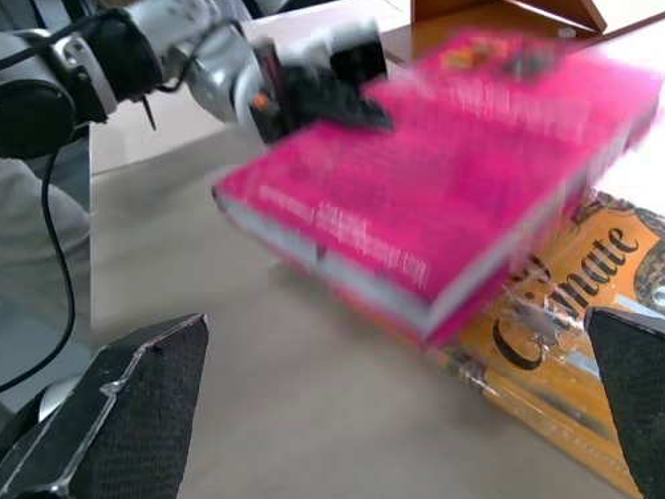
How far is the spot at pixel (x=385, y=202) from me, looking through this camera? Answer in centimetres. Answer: 22.7 centimetres
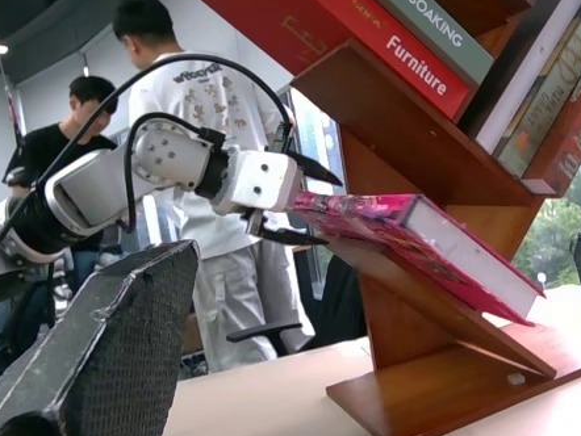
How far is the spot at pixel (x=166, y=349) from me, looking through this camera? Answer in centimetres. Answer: 8.7 centimetres
